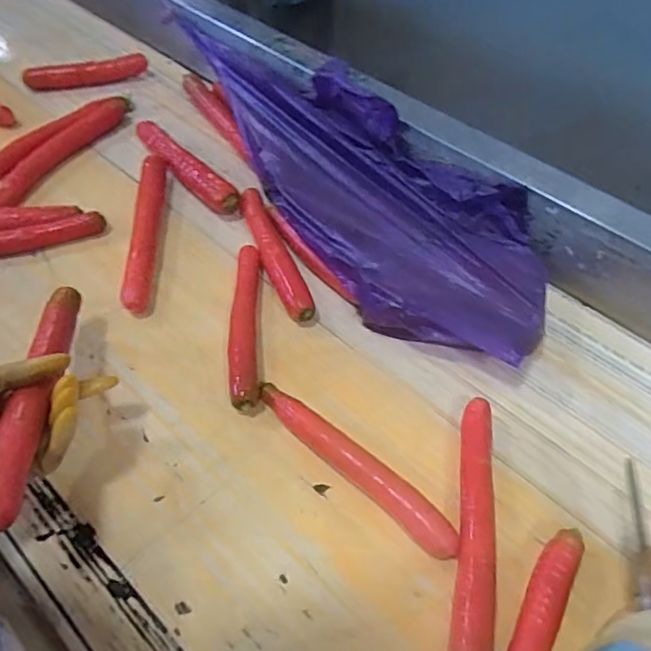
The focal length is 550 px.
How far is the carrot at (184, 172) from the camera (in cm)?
84.4
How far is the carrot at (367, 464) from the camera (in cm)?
56.1
